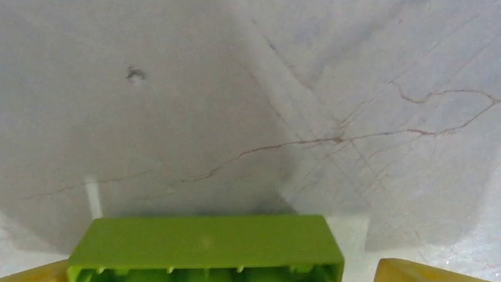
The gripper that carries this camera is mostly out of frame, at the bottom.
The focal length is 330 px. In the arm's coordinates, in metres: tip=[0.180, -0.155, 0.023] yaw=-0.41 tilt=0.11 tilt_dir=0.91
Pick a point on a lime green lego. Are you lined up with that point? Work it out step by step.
Lime green lego: at (208, 244)
Where the gripper would land: (230, 277)
Gap right in the image ≈ -0.006 m
Gap up in the image ≈ 0.016 m
Image right, in the arm's axes = (cos(yaw), sin(yaw)) = (cos(-0.41), sin(-0.41)) = (0.917, -0.399)
Image up, in the arm's axes = (-sin(yaw), cos(yaw)) = (0.399, 0.917)
Move = gap right * image right + gap up * image up = -0.006 * (0.917, -0.399) + 0.016 * (0.399, 0.917) = (0.001, 0.017) m
Goal = tip + move = (0.180, -0.155) + (0.001, 0.017) = (0.181, -0.138) m
Distance to move = sqrt(0.001^2 + 0.017^2) = 0.017 m
Lined up (within 0.02 m)? 0.017 < 0.02, so yes
